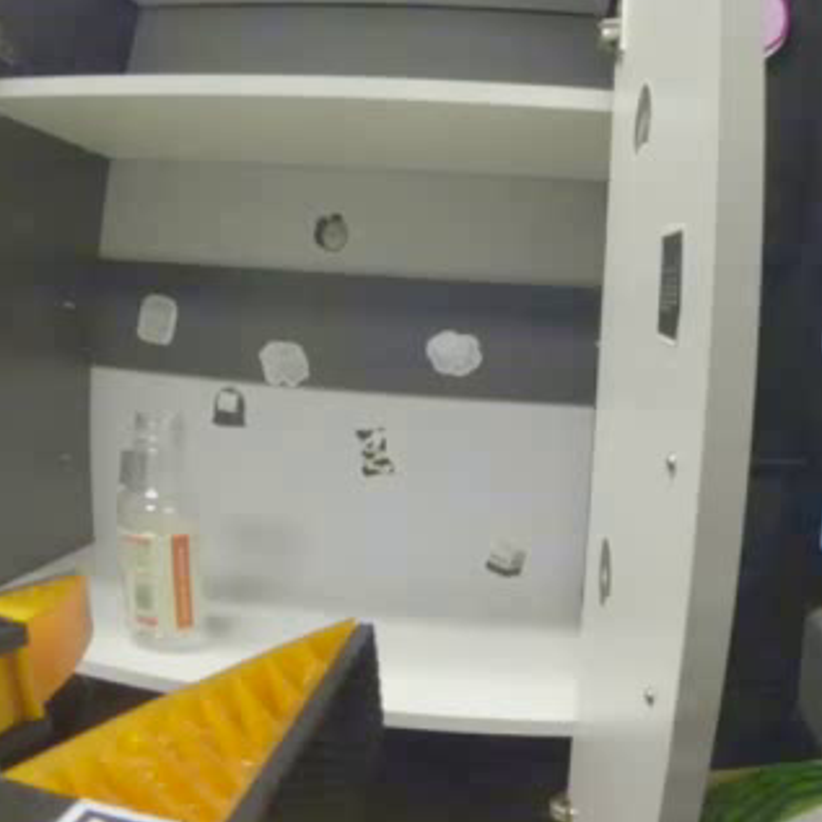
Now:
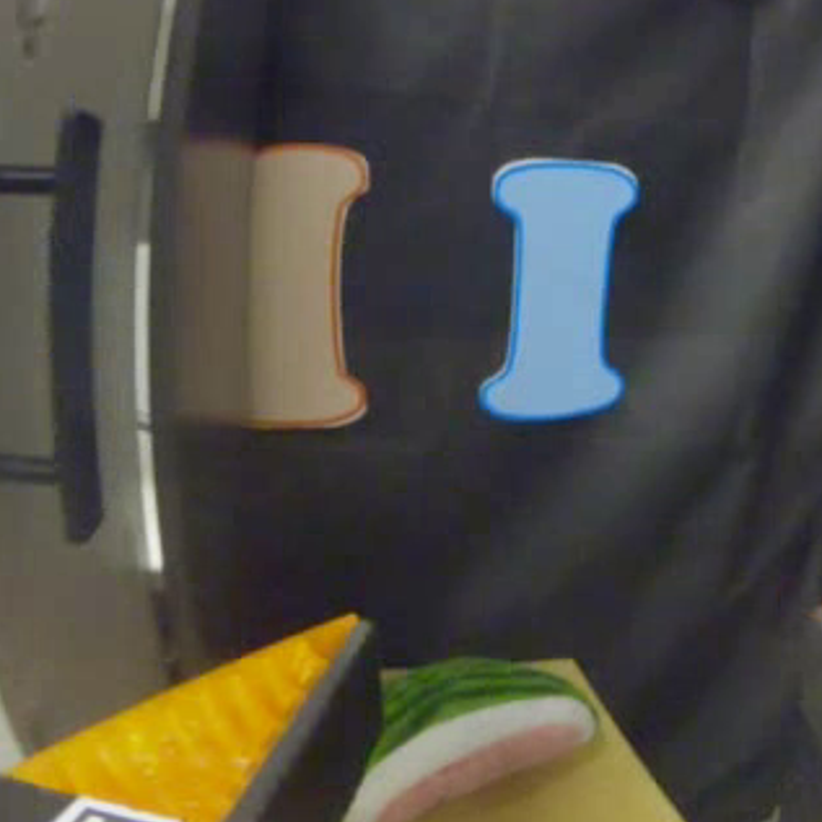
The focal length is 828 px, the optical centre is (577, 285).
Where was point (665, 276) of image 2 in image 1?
out of view
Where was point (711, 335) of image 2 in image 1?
out of view
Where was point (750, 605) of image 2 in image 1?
out of view
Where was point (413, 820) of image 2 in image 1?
out of view
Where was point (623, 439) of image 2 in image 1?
out of view
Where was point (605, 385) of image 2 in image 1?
out of view
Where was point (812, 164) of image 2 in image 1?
out of view
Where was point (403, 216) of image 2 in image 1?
hidden
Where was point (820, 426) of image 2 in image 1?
out of view
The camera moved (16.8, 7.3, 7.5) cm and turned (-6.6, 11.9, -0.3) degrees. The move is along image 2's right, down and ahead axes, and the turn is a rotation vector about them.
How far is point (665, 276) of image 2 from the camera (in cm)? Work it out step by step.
Same point in image 1: out of view, so can't triangulate
Depth by eye ~ 89.9 cm
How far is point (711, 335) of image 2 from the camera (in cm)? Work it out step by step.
Same point in image 1: out of view, so can't triangulate
Depth by eye ~ 91.4 cm
